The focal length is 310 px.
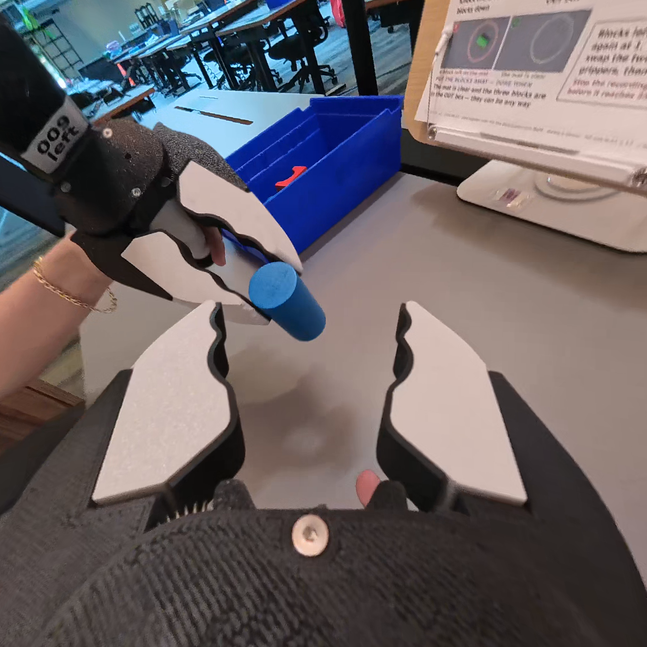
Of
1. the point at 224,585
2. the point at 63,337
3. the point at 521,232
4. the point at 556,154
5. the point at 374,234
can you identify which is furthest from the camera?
the point at 374,234

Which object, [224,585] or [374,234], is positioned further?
[374,234]

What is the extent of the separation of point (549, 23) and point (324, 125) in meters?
0.396

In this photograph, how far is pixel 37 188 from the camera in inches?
38.12

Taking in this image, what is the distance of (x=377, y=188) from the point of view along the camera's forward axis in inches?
19.57

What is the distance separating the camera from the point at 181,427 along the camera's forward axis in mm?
71

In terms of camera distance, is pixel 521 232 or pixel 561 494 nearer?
pixel 561 494

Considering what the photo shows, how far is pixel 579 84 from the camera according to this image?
243mm

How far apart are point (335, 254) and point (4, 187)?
101.3 cm

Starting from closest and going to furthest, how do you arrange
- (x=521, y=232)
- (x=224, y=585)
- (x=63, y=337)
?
(x=224, y=585) → (x=63, y=337) → (x=521, y=232)

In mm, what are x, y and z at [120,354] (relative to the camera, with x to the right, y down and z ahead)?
(-299, 44, 444)

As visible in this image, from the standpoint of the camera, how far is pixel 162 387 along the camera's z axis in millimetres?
81

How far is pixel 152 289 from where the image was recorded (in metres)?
0.173

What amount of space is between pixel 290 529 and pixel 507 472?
0.045m

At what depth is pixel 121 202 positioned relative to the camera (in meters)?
0.173

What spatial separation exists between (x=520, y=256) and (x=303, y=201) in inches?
10.30

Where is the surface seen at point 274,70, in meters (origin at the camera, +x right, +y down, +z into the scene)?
(-0.639, -3.291, 3.938)

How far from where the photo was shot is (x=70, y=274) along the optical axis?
0.820 feet

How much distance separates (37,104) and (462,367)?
21.0 cm

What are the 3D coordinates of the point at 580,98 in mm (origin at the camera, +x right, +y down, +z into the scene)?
(197, -174, 244)

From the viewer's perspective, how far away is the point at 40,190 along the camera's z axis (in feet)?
3.194

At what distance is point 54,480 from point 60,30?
7.497 metres

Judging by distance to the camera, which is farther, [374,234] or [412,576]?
[374,234]
